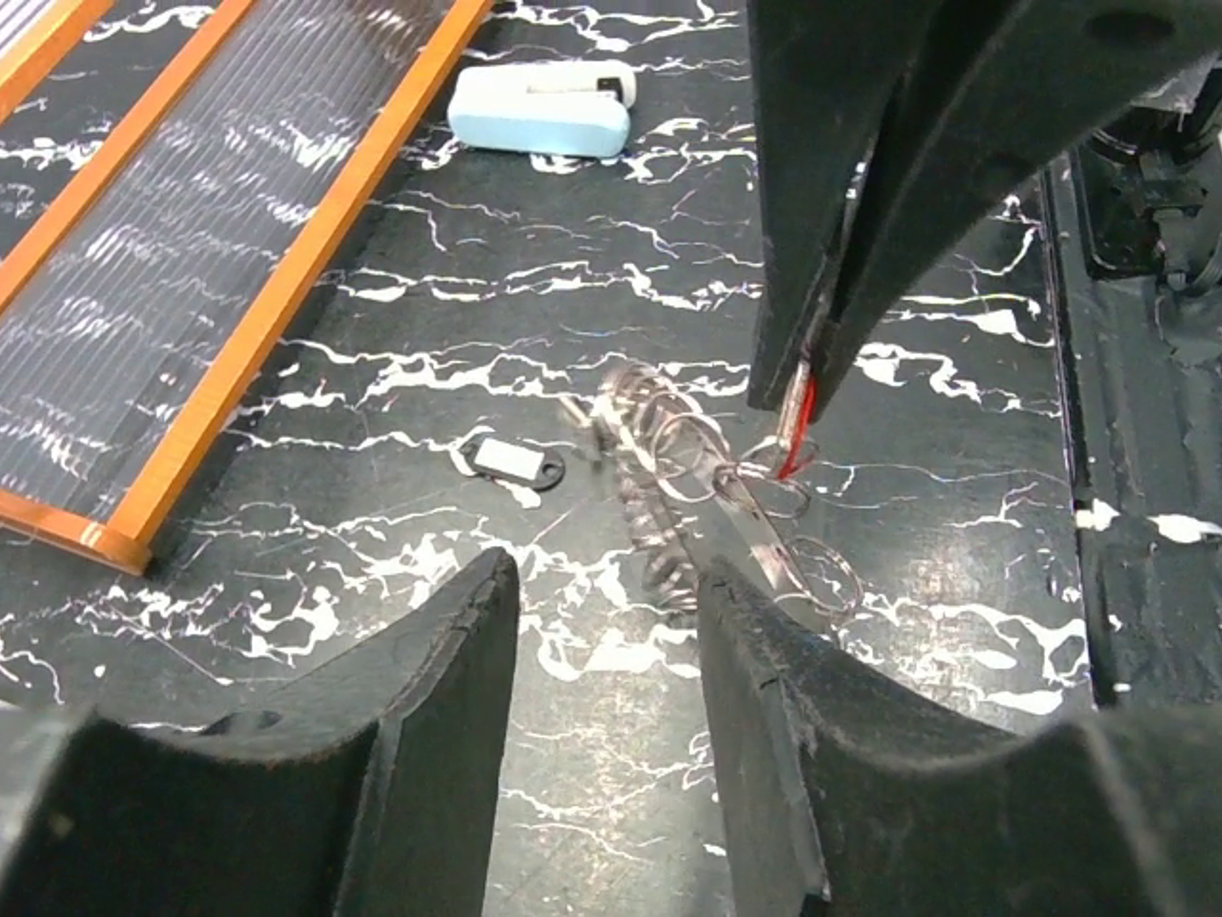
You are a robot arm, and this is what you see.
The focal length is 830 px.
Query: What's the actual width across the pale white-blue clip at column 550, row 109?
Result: It's about 2.0 in across.
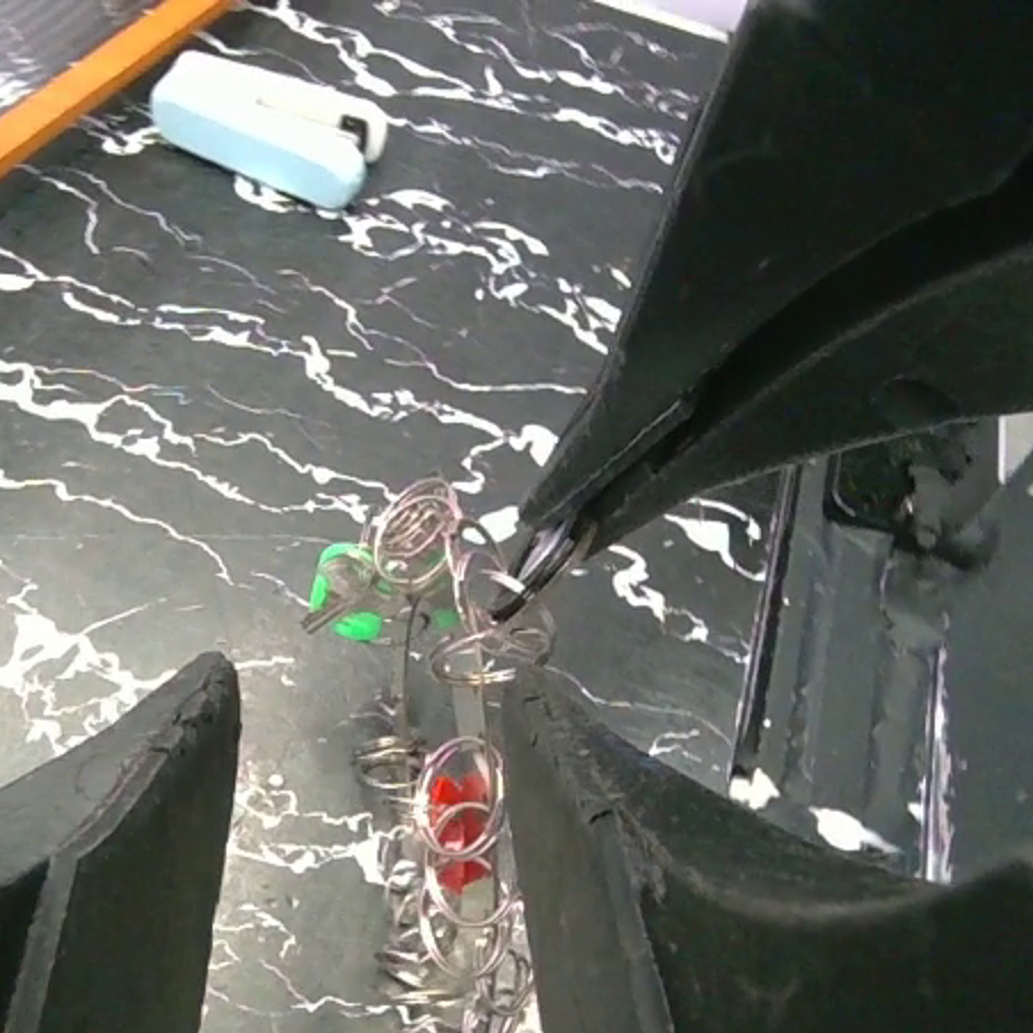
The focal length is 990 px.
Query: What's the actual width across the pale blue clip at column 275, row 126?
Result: It's about 1.9 in across.
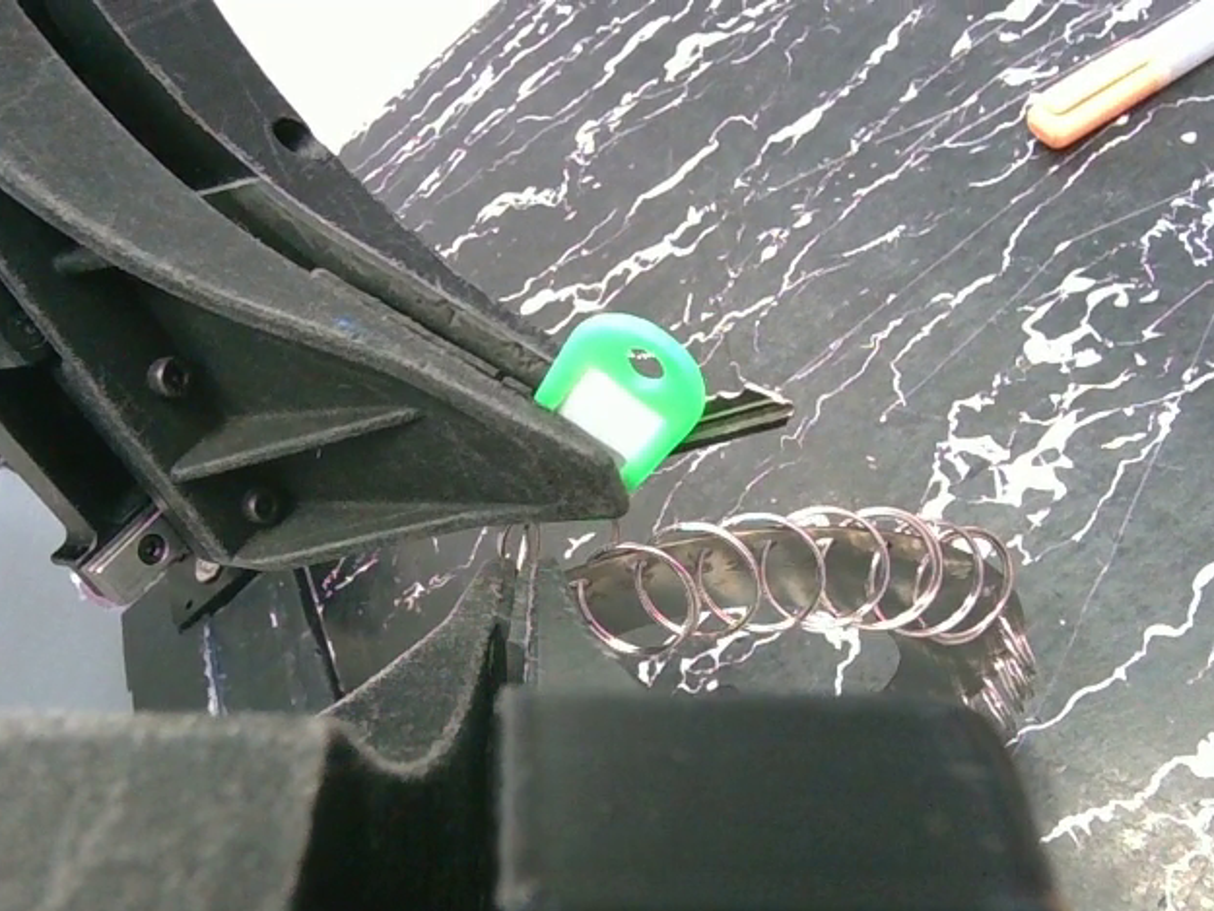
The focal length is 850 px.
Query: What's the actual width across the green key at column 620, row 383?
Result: It's about 0.9 in across.
